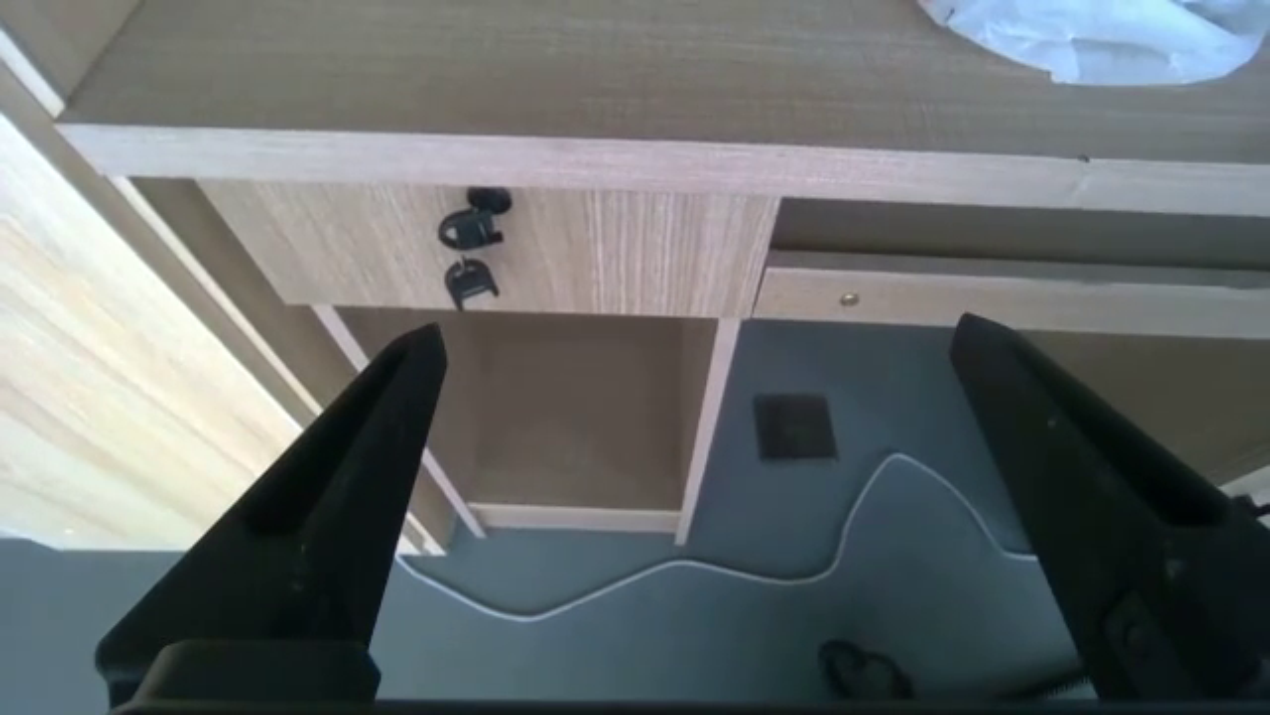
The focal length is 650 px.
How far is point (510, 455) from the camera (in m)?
0.820
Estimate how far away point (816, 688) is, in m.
0.860
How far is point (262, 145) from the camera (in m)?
0.277
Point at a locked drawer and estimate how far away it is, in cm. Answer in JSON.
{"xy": [602, 251], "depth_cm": 36.2}
